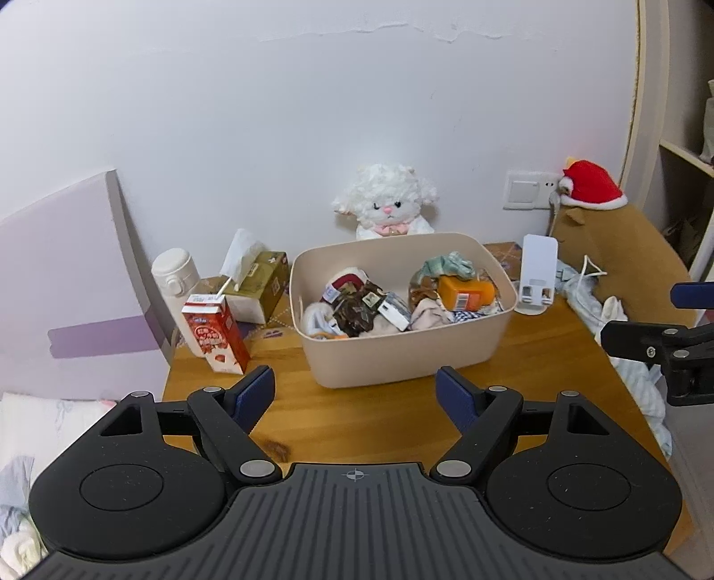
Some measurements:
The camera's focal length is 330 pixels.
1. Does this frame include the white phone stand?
yep
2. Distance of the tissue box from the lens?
In camera coordinates, the tissue box has a depth of 0.542 metres.
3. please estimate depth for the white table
This image doesn't seem to have a white table in it.
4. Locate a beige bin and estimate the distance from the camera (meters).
401,357, 0.412 metres
